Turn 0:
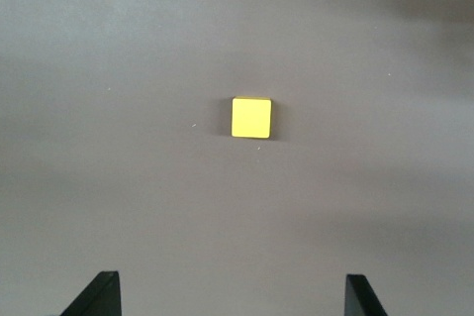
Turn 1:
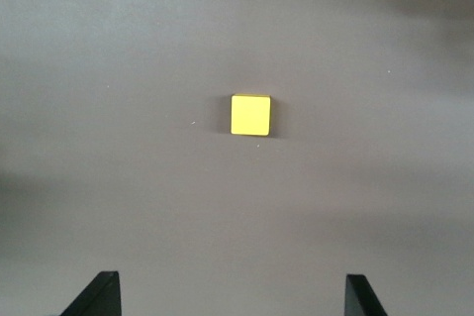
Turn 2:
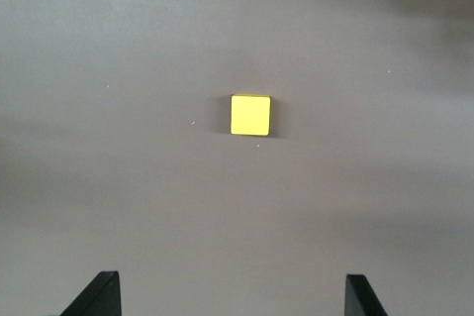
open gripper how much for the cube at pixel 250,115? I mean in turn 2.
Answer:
approximately 54 millimetres
